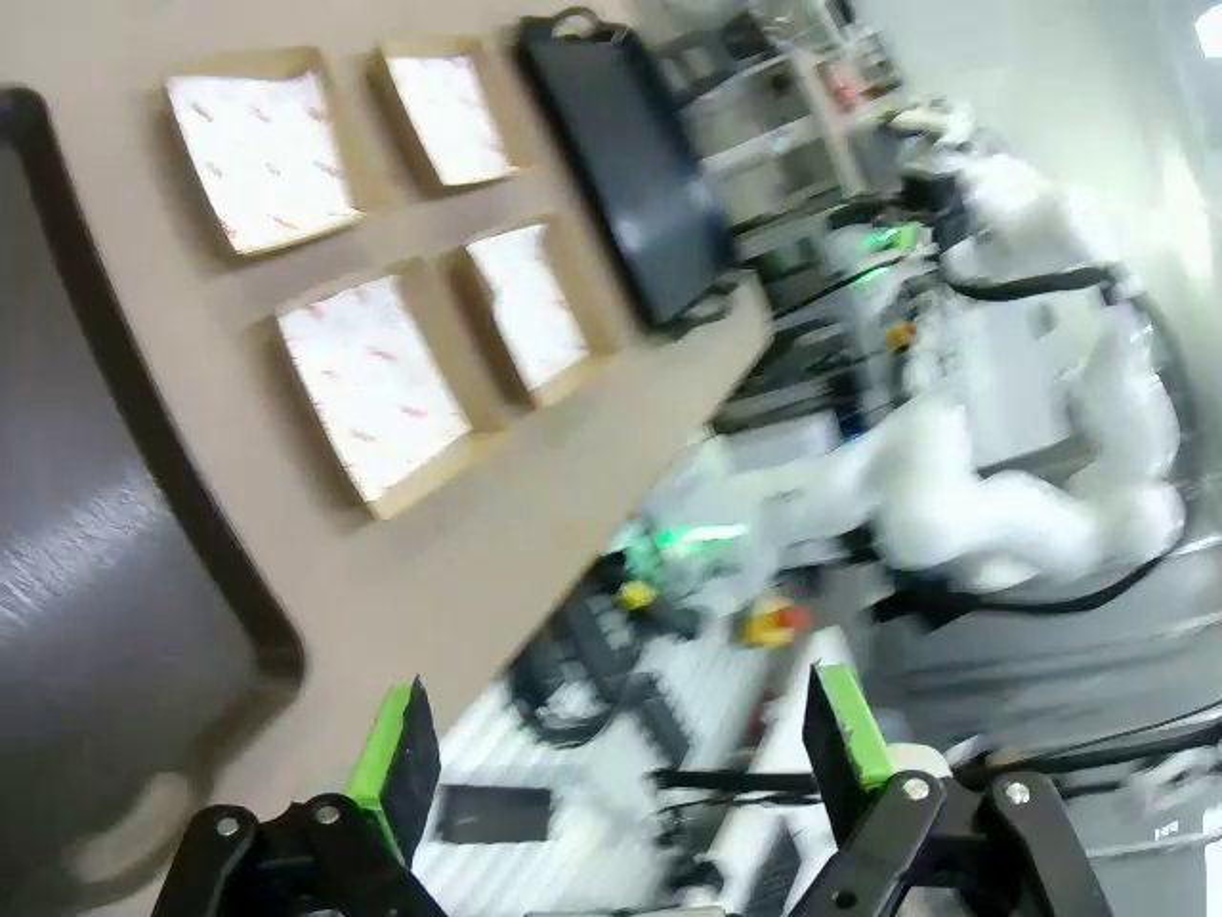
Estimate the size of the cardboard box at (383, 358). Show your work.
Actual span ≈ 15.3 cm
Endpoints: (344, 279), (444, 481)
Span in pixels = √((444 - 344)² + (481 - 279)²) = 225 px
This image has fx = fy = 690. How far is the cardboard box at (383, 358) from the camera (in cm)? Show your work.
Distance from the camera = focal length · actual span / span in pixels = 690 · 15.3 / 225 = 46.9 cm
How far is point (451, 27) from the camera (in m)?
0.558
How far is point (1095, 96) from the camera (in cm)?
294.3
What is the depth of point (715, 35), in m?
2.504
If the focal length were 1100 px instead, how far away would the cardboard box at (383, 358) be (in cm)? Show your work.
Distance from the camera = focal length · actual span / span in pixels = 1100 · 15.3 / 225 = 74.8 cm
